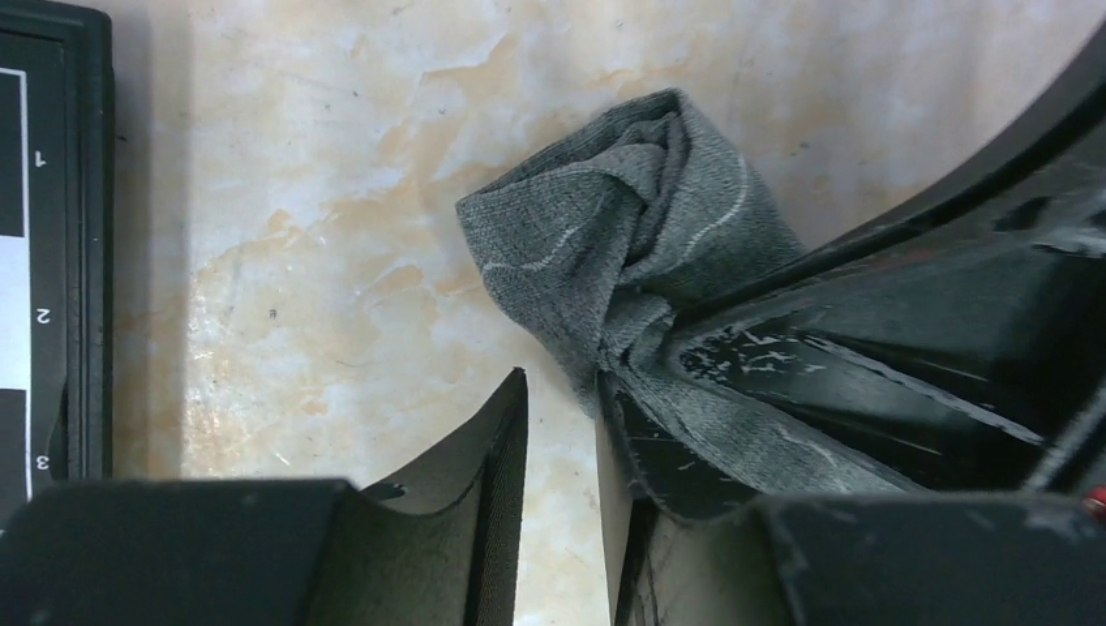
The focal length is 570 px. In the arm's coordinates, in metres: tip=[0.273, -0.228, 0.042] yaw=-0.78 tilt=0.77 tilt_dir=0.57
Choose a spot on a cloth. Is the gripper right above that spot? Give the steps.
Cloth: at (627, 227)
Spot straight below the gripper: (543, 365)
Error right in the picture ≈ 0.017 m
Error up in the picture ≈ 0.041 m
Picture right, in the arm's axes = (cos(yaw), sin(yaw)) = (cos(-0.78), sin(-0.78)) = (0.711, -0.703)
Picture up, in the arm's axes = (-sin(yaw), cos(yaw)) = (0.703, 0.711)
Move = error right × picture right + error up × picture up = 0.017 × (0.711, -0.703) + 0.041 × (0.703, 0.711) = (0.041, 0.017) m
Goal = tip + move = (0.273, -0.228) + (0.041, 0.017) = (0.314, -0.211) m
Length of the move = √(0.041² + 0.017²) = 0.044 m
Lined up (within 0.02 m)? 0.044 ≥ 0.02, so no
